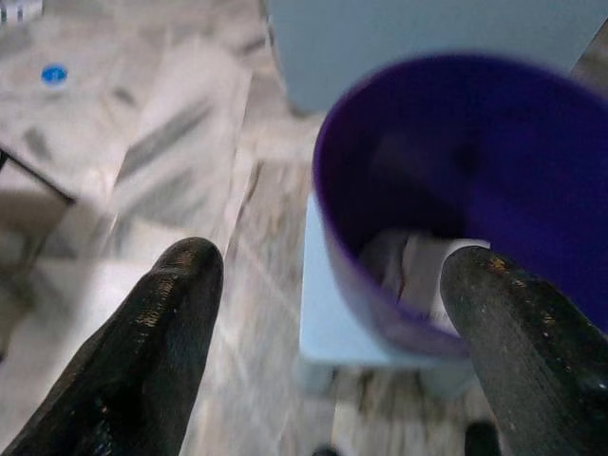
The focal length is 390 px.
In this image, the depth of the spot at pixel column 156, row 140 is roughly 110.2 centimeters.
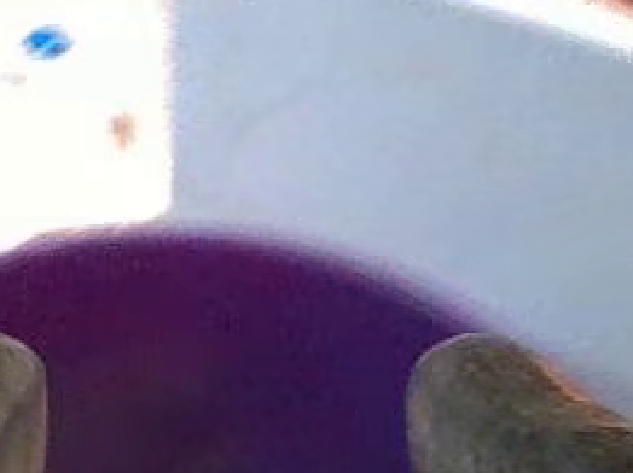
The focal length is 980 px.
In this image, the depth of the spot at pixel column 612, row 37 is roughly 34.0 centimeters.
